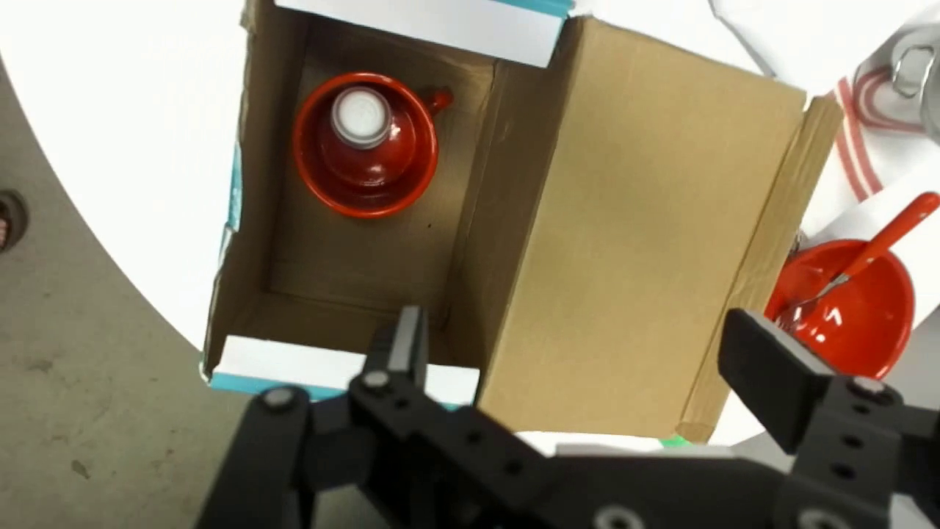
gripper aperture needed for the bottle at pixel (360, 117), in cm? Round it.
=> 4 cm
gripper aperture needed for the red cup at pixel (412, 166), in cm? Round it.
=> 9 cm
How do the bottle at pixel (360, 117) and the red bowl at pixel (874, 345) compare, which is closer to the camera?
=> The bottle
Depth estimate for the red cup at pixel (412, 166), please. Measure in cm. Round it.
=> 38 cm
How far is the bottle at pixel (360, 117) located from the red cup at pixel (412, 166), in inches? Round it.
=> 2 in
